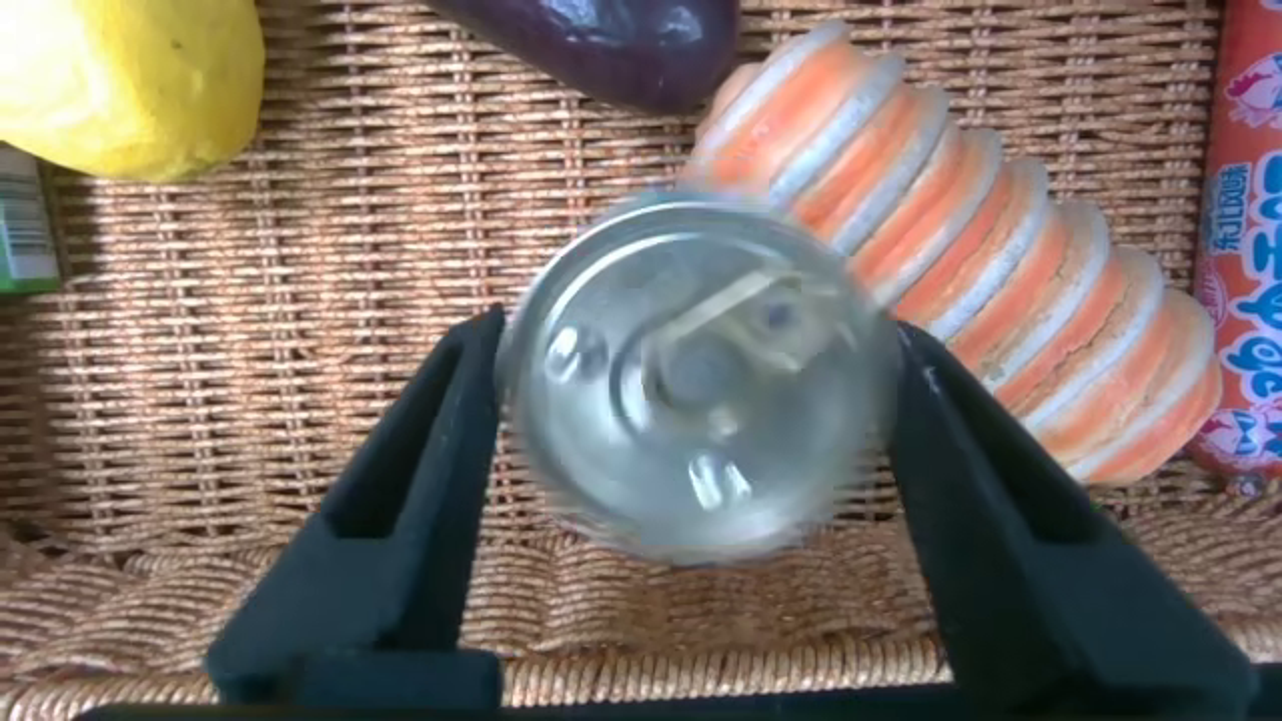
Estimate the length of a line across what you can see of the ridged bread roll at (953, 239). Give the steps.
Actual size ~ 14.4 cm
Opposite edges: (738, 71), (1198, 431)
Size in pixels = sqrt((1198 - 738)**2 + (431 - 71)**2) = 584 px
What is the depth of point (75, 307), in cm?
18.4
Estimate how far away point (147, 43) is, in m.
0.126
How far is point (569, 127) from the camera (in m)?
0.177
